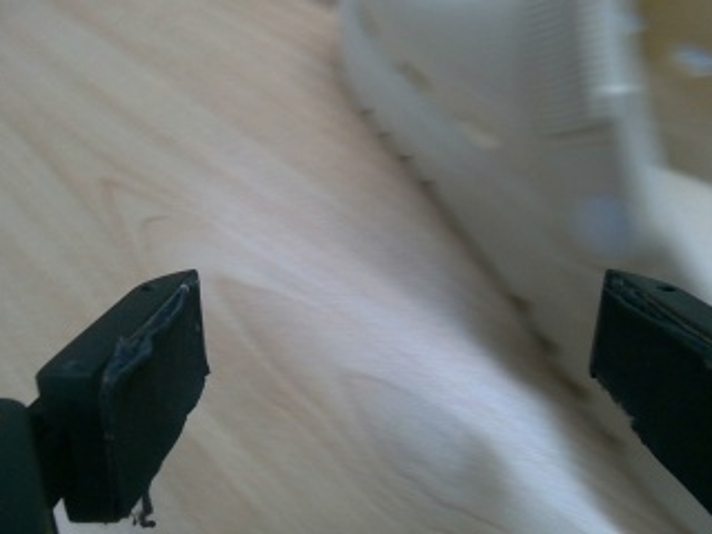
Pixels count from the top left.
[request] Please determine how far apart pixel (374,301) and pixel (673,372) are. I need it in metres.
[reply] 0.104m
[request] depth of pixel (673,372)
I need it in metres.
[reply] 0.070m
[request] How far off is pixel (374,301) from whoever took this picture, in metres?
[reply] 0.165m
[request] distance from camera to pixel (403,466), in metres?
[reply] 0.138m
[request] Next: pixel (361,92) or pixel (470,501), which is closer to the camera?
[reply] pixel (470,501)
[request] What's the z-distance of pixel (564,305) from the camera, in metres?
[reply] 0.139m
[request] How far is pixel (348,354) from me, looking through this camera, in metres?
[reply] 0.156m
[request] How long would a straight line from pixel (470,501) to pixel (564,305) be, in metres?
[reply] 0.061m
